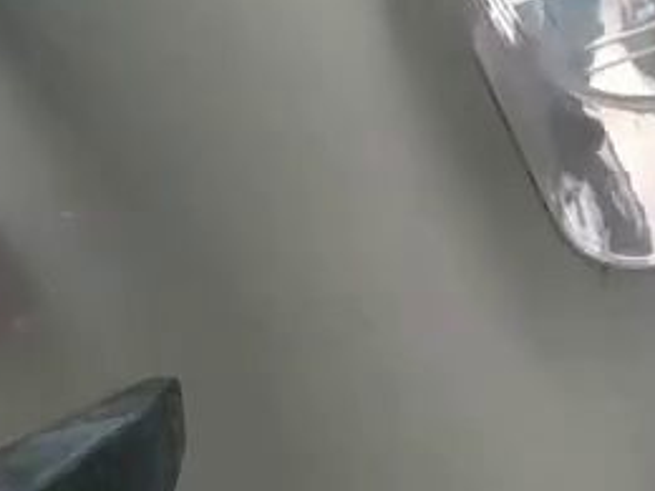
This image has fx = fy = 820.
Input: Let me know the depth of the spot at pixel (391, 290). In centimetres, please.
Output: ~30.6 centimetres
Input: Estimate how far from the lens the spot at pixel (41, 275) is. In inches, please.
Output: ~13.8 inches
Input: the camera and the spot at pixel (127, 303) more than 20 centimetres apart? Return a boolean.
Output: true
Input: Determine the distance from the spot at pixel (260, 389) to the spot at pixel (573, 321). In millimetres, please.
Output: ~114 millimetres
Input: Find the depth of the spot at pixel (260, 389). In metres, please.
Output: ~0.300 metres
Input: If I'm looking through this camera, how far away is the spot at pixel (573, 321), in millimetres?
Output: ~282 millimetres
